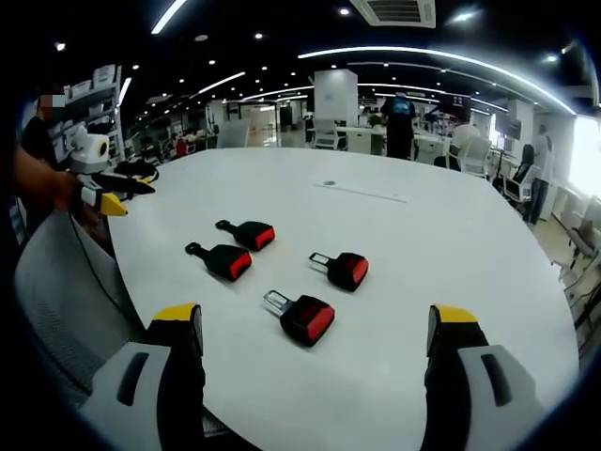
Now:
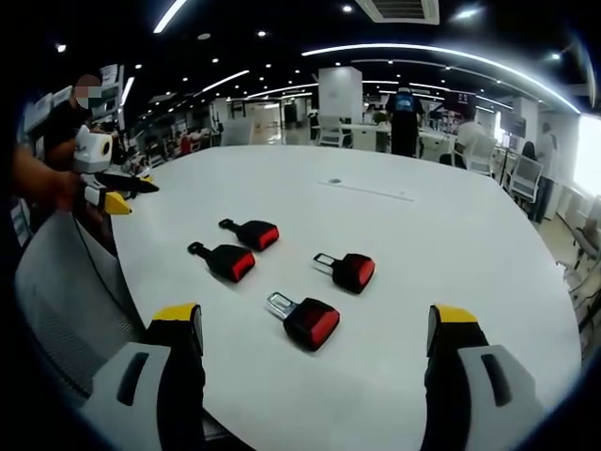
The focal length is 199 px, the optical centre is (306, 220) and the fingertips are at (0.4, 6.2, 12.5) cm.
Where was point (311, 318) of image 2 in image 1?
[307, 314]
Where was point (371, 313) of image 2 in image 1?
[366, 310]
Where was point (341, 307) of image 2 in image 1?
[336, 304]
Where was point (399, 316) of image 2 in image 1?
[394, 313]
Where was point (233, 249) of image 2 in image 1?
[230, 249]
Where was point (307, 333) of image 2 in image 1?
[303, 330]
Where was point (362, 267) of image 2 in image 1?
[356, 266]
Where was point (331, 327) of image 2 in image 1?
[327, 323]
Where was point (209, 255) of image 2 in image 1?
[207, 254]
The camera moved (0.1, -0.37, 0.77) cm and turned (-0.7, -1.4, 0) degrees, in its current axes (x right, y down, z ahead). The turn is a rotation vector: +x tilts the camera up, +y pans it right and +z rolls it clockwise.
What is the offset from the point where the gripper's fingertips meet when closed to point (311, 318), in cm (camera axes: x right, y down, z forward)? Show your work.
Match in image 1: (307, 314)
Lens distortion: small
With the camera's turn undone = (307, 314) rotated by (0.7, 1.4, 0) degrees = (312, 311)
Shift in y = 311 - 318 = -7 px, too small to triangulate
Depth by eye ≈ 19.5 cm
Right of the camera ≈ 0.5 cm
Down from the camera ≈ 10.5 cm
Offset = (right, down, depth) - fingertips = (0.5, 10.5, 19.5) - (0.4, 6.2, 12.5) = (0.1, 4.3, 7.0) cm
Between the fingers? no
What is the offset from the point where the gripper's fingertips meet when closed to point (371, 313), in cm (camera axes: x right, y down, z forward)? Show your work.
Match in image 1: (366, 310)
Lens distortion: too large to triangulate
Depth by eye ≈ 22.7 cm
Right of the camera ≈ 8.3 cm
Down from the camera ≈ 12.0 cm
Offset = (right, down, depth) - fingertips = (8.3, 12.0, 22.7) - (0.4, 6.2, 12.5) = (7.9, 5.8, 10.2) cm
Between the fingers? no
